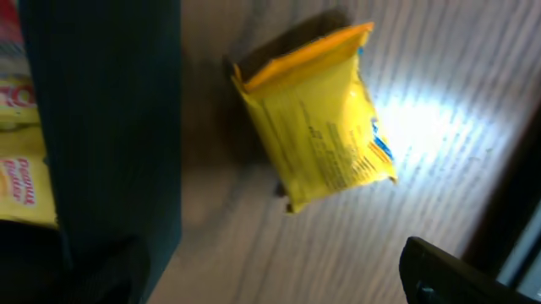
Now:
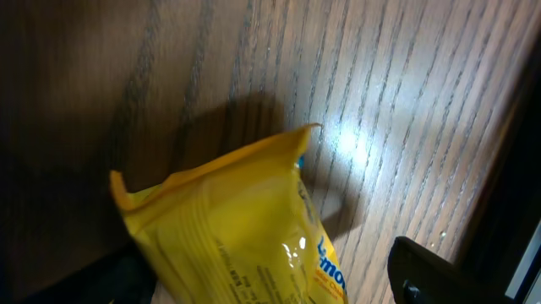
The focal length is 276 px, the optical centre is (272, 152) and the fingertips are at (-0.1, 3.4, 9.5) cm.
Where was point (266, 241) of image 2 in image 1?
[334, 104]
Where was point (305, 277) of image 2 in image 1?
[360, 135]
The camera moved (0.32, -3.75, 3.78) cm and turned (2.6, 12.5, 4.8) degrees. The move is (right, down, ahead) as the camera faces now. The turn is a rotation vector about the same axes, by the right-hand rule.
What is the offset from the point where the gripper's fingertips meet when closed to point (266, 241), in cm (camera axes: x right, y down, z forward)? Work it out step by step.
Same point in image 1: (334, 104)
Lens distortion: small
With the camera's turn undone = (334, 104) rotated by (-2.6, -12.5, -4.8) degrees = (269, 115)
Shift in y = 115 - 241 = -126 px
Pixels from centre = 115 - 152 = -37 px
Depth = (focal length × move down - pixels from centre × move ahead) / shift = (276 × (-3.75) - (-37) × 3.78) / (-126) = (-1035 - (-139.86)) / (-126) = -895.14 / (-126) = 7.1 cm
Right of the camera = (x - centre x) × depth / focal length = (266 - 272) × 7.1 / 276 = -0.2 cm
Down from the camera = (y - centre y) × depth / focal length = (241 - 152) × 7.1 / 276 = 2.3 cm
From the fingertips = (right, down, depth) - fingertips = (-0.2, 2.3, 7.1) - (-0.1, 3.4, 9.5) = (-0.1, -1.1, -2.4) cm
Between the fingers? no
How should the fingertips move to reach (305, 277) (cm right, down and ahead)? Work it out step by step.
Same point in image 1: (360, 135)
Lens distortion: small
With the camera's turn undone = (360, 135) rotated by (-2.6, -12.5, -4.8) degrees = (296, 144)
Shift in y = 144 - 277 = -133 px
Pixels from centre = 144 - 152 = -8 px
Depth = (focal length × move down - pixels from centre × move ahead) / shift = (276 × (-3.75) - (-8) × 3.78) / (-133) = (-1035 - (-30.24)) / (-133) = -1004.76 / (-133) = 7.6 cm
Right of the camera = (x - centre x) × depth / focal length = (305 - 272) × 7.6 / 276 = 0.9 cm
Down from the camera = (y - centre y) × depth / focal length = (277 - 152) × 7.6 / 276 = 3.4 cm
From the fingertips = (right, down, depth) - fingertips = (0.9, 3.4, 7.6) - (-0.1, 3.4, 9.5) = (1.0, 0.0, -1.9) cm
Between the fingers? yes
